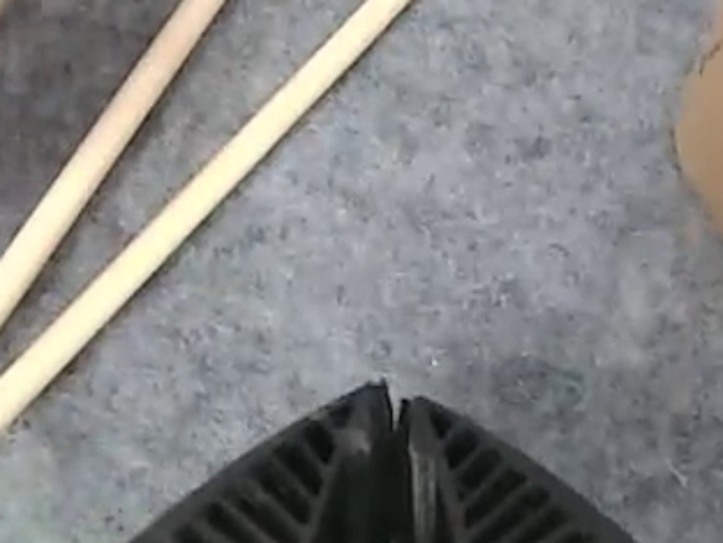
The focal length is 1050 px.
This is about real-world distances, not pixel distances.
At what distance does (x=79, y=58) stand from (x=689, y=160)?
0.333 ft

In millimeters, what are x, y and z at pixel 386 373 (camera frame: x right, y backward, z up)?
(4, -163, -16)

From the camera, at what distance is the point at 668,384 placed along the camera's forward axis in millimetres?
165

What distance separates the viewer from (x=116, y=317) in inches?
6.44

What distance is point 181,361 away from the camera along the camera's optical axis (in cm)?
16.2

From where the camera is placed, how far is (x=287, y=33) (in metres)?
0.178

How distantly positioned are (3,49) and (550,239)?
9.4 centimetres

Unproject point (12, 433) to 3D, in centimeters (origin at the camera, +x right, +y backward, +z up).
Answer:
(-5.0, -15.7, -2.3)

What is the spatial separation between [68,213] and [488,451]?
0.080 meters

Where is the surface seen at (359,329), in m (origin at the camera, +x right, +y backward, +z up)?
(0.000, -0.165, -0.009)

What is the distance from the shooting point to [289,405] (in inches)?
6.34

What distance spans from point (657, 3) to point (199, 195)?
88 mm

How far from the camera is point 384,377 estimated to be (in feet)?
0.534

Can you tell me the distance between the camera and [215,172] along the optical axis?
0.168 metres

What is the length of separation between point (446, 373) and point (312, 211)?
3.4cm

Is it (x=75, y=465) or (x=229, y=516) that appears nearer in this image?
(x=229, y=516)

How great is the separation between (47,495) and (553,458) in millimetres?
75

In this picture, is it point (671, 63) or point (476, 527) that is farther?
point (671, 63)

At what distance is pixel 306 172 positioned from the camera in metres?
0.172

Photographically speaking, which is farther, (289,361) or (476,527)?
(289,361)

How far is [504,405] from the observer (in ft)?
0.534
